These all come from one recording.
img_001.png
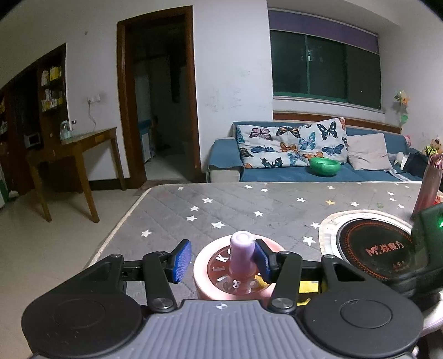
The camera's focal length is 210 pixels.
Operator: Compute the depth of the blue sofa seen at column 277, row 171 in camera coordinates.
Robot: 1.601 meters
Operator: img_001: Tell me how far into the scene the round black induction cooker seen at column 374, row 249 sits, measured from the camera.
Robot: 0.319 meters
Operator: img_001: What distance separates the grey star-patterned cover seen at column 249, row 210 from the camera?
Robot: 0.476 meters
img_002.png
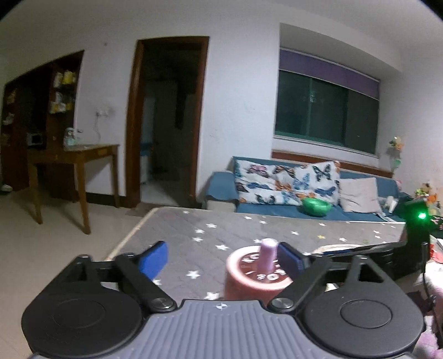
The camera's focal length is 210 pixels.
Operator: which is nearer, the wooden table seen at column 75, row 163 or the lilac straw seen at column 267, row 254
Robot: the lilac straw
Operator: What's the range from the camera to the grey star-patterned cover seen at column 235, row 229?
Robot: 0.563 meters
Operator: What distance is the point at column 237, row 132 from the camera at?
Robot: 2.062 meters
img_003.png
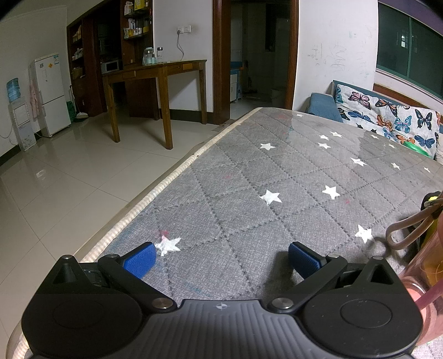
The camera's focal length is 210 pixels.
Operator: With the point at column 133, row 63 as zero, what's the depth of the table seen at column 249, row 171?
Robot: -1.944 meters
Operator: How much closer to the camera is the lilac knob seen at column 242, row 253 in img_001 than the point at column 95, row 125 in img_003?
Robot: 2.279 meters
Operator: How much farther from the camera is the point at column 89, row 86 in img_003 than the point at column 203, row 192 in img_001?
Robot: 1.848 meters
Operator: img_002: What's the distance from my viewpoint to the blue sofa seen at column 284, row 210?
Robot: 1.668 meters
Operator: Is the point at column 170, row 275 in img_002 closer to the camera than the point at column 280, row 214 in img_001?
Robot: yes
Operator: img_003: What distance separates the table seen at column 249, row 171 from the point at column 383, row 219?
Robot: 0.170 meters
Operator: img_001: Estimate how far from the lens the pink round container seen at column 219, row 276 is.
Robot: 0.142 meters
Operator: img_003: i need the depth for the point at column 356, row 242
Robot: 0.156 meters
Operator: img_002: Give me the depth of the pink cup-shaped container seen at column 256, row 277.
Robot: 0.184 meters
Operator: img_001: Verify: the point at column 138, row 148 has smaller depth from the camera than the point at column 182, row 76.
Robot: yes
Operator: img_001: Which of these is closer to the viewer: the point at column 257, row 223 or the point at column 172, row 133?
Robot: the point at column 257, row 223
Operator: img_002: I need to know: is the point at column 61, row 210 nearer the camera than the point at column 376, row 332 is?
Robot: no
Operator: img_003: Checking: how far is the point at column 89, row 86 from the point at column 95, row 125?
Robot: 0.814 meters
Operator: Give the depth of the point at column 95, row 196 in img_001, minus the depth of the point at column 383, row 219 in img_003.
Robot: 1.917 meters
